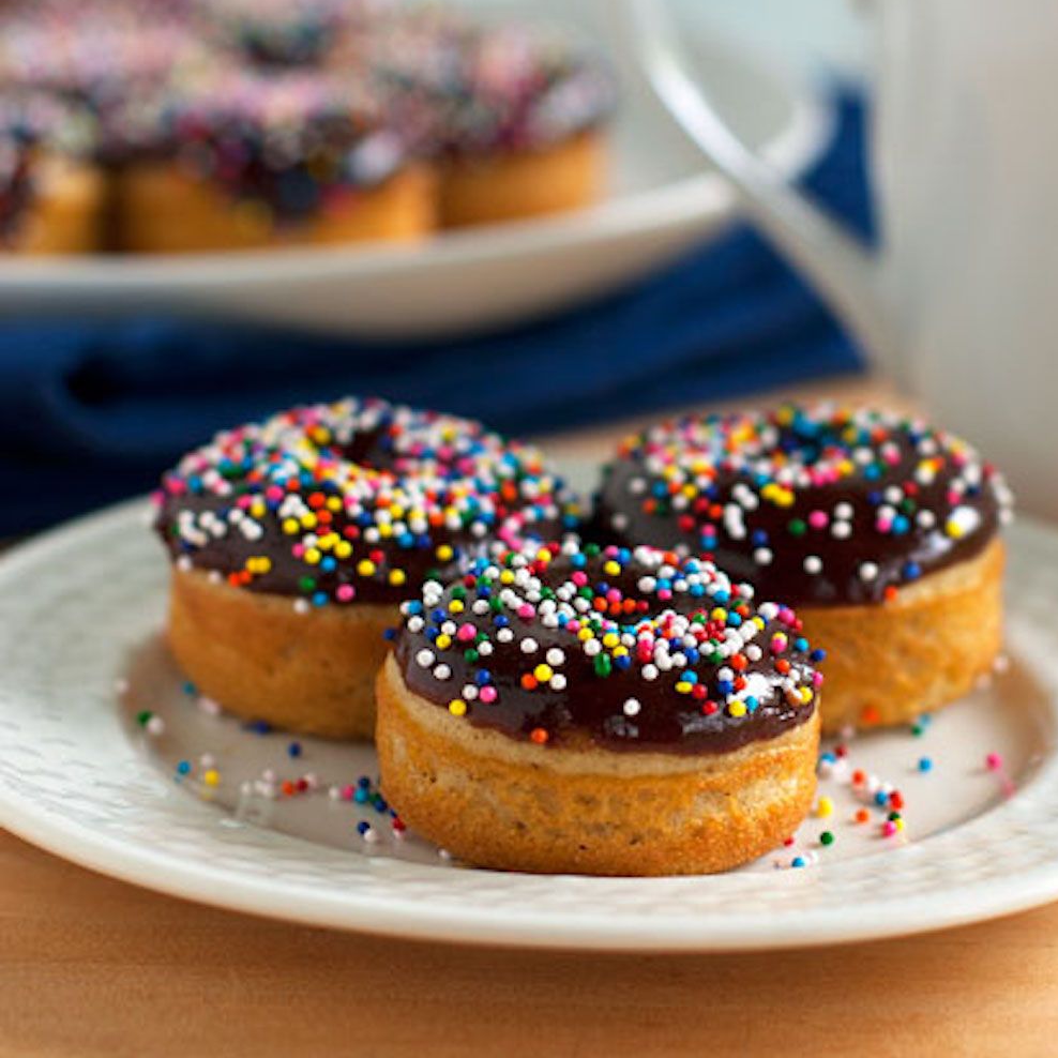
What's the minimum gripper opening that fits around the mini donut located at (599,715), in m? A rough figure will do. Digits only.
0.05
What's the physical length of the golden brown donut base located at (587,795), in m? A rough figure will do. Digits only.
0.05
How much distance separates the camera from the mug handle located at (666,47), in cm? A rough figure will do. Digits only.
51
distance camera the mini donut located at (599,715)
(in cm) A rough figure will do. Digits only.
38
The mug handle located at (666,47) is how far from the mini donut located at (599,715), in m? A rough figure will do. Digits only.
0.16
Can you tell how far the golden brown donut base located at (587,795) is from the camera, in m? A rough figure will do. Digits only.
0.38
